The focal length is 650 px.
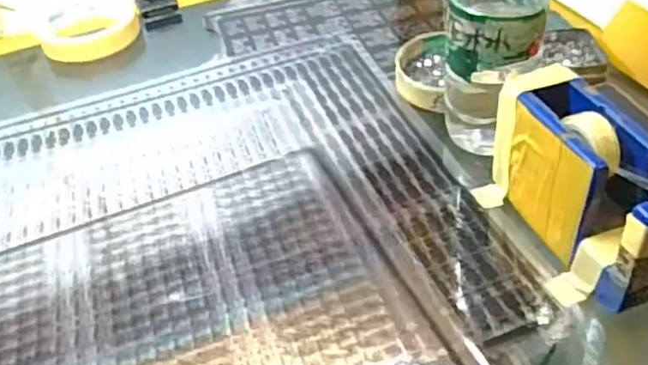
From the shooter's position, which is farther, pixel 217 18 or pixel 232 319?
pixel 217 18

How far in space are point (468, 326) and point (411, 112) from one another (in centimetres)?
20.7

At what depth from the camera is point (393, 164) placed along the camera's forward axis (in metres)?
0.463

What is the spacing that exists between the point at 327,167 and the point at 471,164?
4.11 inches

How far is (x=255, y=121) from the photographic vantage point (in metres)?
0.520

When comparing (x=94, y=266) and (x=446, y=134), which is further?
(x=446, y=134)

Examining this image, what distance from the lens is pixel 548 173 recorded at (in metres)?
0.369

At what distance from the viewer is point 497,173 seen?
1.396ft

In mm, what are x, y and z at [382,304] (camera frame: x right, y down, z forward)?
(34, 70, 370)

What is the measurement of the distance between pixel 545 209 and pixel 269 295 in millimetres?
172

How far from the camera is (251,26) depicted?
645mm

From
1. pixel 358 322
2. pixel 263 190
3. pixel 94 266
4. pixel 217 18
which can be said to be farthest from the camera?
pixel 217 18

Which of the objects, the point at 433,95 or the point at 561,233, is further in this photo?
the point at 433,95

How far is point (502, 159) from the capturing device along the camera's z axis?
41.5cm

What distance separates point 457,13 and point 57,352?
309 mm

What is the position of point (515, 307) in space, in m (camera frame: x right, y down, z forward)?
(0.109, 0.070, 0.360)

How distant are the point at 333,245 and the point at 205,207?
0.322 feet

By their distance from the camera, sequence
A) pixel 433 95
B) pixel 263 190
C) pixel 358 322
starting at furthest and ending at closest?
pixel 433 95 → pixel 263 190 → pixel 358 322

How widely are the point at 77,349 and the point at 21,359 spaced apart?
0.030 meters

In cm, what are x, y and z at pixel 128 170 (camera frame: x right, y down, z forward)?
(-14.4, -0.9, 48.5)

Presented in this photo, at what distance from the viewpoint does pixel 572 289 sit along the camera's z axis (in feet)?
1.208

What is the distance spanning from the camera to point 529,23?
393mm

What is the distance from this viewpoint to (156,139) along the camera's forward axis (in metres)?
0.513
